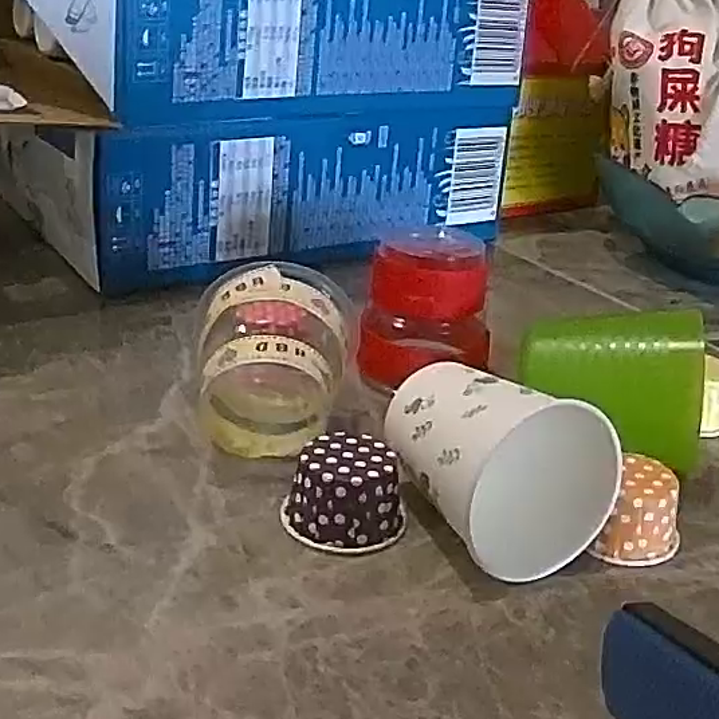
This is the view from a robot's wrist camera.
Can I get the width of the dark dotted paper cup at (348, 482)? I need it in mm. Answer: Around 42 mm across.
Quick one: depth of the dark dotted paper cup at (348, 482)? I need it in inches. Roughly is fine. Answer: I'd estimate 15 in.
